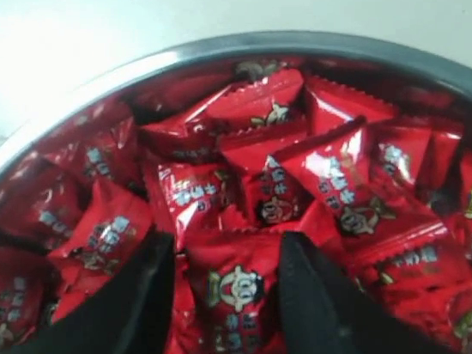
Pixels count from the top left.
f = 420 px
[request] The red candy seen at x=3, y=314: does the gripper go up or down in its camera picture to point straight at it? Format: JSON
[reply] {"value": "down"}
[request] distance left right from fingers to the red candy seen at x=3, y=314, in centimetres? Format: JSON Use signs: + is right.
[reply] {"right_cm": -7.1}
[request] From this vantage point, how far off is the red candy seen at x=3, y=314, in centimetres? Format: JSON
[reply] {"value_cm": 13.5}
